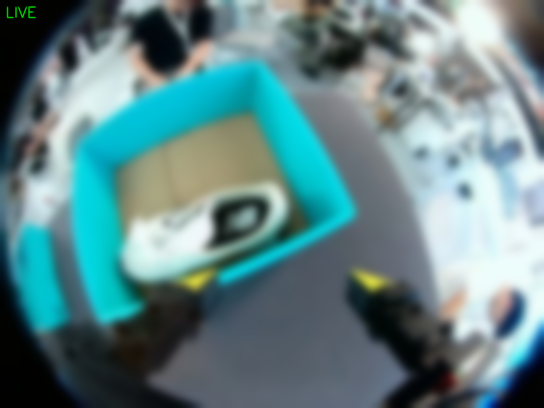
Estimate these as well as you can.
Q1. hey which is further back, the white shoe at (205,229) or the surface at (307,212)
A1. the surface at (307,212)

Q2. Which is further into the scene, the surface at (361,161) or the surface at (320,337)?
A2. the surface at (361,161)

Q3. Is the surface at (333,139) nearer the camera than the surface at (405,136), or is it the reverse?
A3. the surface at (333,139)

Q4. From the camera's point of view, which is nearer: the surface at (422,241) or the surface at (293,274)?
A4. the surface at (293,274)

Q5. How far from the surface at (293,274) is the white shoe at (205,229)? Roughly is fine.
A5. about 0.18 m

